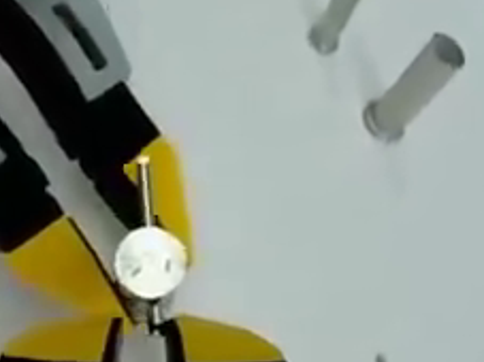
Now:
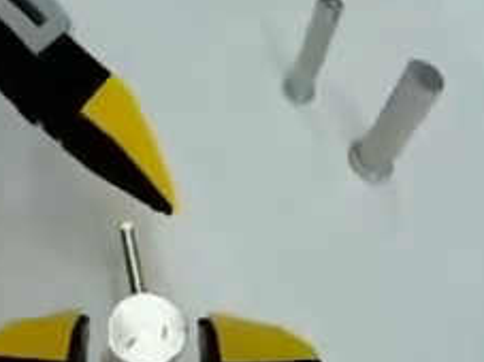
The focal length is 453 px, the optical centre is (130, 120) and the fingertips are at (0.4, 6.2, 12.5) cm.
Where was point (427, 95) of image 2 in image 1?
[446, 68]
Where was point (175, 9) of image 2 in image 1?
out of view
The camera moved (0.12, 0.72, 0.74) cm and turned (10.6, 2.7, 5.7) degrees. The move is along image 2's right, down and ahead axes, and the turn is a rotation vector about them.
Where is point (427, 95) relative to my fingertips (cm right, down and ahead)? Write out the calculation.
In image 1: (446, 68)
Lens distortion: too large to triangulate
Depth ≈ 16.0 cm
Right of the camera ≈ 12.5 cm
Down from the camera ≈ -1.1 cm
Offset = (right, down, depth) - fingertips = (12.5, -1.1, 16.0) - (0.4, 6.2, 12.5) = (12.1, -7.3, 3.5) cm
Is that point where the fingertips would close? no
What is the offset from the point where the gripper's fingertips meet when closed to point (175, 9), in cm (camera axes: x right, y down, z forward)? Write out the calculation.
In image 1: out of view, so can't triangulate
Depth ≈ 29.2 cm
Right of the camera ≈ 3.0 cm
Down from the camera ≈ -7.3 cm
Offset = (right, down, depth) - fingertips = (3.0, -7.3, 29.2) - (0.4, 6.2, 12.5) = (2.6, -13.5, 16.7) cm
Is that point where the fingertips would close? no
